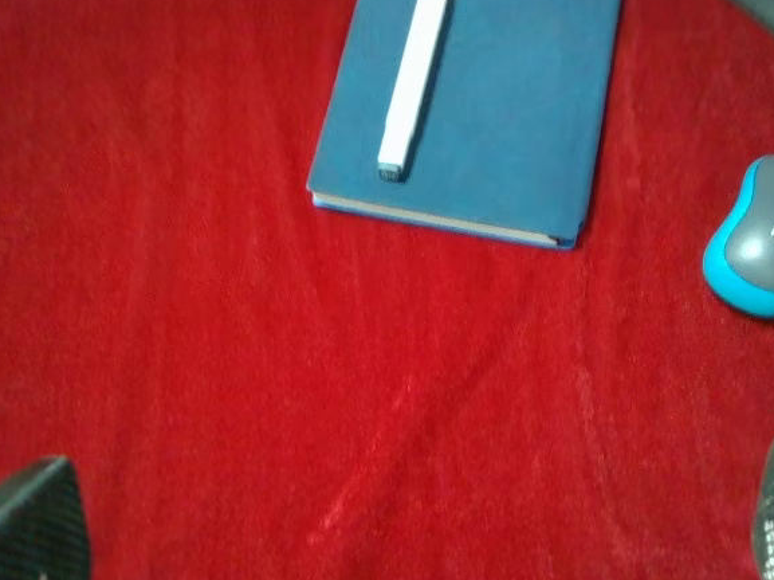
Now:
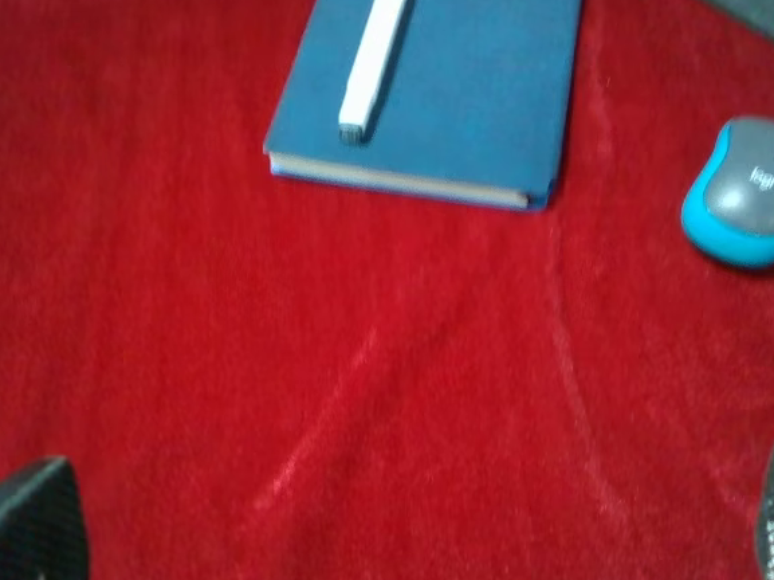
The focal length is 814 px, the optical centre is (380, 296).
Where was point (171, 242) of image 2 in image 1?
[221, 278]
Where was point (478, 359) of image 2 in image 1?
[507, 403]
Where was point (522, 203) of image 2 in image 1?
[552, 243]
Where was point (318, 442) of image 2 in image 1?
[362, 481]
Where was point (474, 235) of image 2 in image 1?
[505, 276]
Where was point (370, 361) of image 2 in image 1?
[409, 404]
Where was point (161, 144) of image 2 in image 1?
[207, 172]
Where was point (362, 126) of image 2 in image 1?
[401, 166]
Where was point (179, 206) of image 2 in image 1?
[227, 240]
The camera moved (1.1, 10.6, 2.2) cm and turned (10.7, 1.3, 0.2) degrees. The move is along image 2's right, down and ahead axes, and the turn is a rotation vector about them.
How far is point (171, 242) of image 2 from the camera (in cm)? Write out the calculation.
Match in image 1: (221, 278)
Lens distortion: small
Without the rotation = (221, 278) rotated by (-10.7, -1.3, -0.2) degrees = (200, 432)
Shift in y = 432 - 242 = 190 px
Pixels from centre = 432 - 296 = 136 px
Depth = (focal length × move down - pixels from centre × move ahead) / shift = (814 × 10.6 - 136 × 2.2) / 190 = (8628.4 - 299.2) / 190 = 8329.2 / 190 = 43.8 cm
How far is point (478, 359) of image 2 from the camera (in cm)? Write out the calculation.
Match in image 1: (507, 403)
Lens distortion: small
Without the rotation = (507, 403) rotated by (-10.7, -1.3, -0.2) degrees = (494, 562)
Shift in y = 562 - 359 = 203 px
Pixels from centre = 562 - 296 = 266 px
Depth = (focal length × move down - pixels from centre × move ahead) / shift = (814 × 10.6 - 266 × 2.2) / 203 = (8628.4 - 585.2) / 203 = 8043.2 / 203 = 39.6 cm
